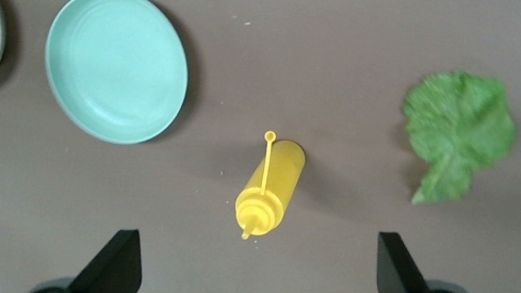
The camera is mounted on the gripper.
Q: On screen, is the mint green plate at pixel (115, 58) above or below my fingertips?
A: Above
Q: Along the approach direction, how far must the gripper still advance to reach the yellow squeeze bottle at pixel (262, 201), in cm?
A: 21.2 centimeters
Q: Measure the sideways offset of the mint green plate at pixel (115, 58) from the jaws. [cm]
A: 21.5 centimeters left
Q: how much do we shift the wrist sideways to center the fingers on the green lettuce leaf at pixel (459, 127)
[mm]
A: 204 millimeters right
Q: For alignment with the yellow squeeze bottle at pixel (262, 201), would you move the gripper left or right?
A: Left
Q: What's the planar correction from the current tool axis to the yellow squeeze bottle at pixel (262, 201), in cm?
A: 1.3 centimeters left / 6.7 centimeters down
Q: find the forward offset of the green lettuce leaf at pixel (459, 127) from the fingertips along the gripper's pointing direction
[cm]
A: 29.8 centimeters
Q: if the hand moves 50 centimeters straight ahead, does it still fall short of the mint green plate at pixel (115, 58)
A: No
